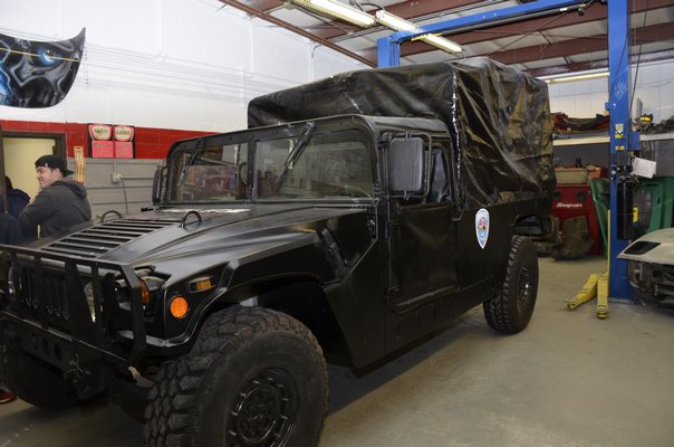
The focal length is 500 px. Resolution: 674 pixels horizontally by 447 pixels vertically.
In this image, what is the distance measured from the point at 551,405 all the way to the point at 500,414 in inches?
15.4

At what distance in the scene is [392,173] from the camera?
9.37 ft

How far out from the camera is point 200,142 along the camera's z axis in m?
3.72

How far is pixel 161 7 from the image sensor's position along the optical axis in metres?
7.45

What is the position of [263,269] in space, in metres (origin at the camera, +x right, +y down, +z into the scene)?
(-0.33, 0.21, 2.26)

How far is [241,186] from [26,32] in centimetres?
456

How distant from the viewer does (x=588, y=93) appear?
1402 cm

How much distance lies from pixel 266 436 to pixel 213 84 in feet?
23.6

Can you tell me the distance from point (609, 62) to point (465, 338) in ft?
11.8

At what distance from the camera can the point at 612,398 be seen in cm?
337

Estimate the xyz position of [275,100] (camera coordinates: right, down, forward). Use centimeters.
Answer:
(-55, -110, 447)

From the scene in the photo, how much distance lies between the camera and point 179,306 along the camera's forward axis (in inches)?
79.1

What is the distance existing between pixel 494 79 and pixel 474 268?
5.56 ft

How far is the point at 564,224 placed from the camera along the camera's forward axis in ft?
30.6

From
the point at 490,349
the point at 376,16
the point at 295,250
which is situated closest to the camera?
the point at 295,250

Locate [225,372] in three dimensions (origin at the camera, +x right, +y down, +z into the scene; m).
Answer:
(-0.46, 0.62, 2.07)

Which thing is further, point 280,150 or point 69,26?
point 69,26

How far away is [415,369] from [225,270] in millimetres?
2334

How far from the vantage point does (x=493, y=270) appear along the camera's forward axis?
13.7 feet

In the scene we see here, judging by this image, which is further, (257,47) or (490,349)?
(257,47)

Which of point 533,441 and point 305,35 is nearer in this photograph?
point 533,441

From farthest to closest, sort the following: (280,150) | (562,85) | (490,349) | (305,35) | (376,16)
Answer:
(562,85) → (305,35) → (376,16) → (490,349) → (280,150)

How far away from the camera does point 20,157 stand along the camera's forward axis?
7195 millimetres
